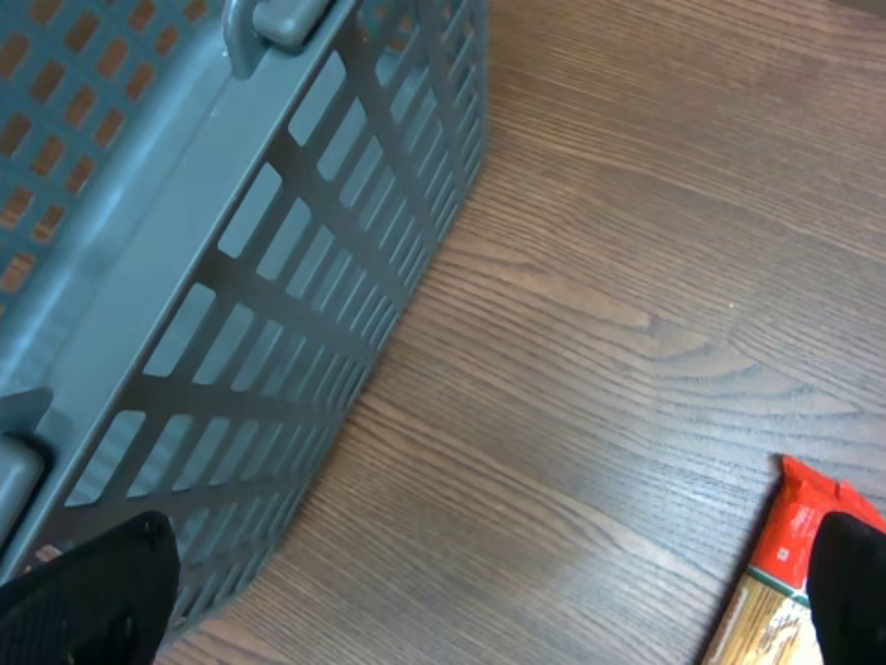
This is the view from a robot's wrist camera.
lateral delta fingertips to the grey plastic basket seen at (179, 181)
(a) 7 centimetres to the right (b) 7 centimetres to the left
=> b
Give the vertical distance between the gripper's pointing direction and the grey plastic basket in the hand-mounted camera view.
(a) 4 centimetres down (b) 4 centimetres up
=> b
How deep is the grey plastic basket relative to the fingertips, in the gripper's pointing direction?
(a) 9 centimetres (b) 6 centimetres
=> b
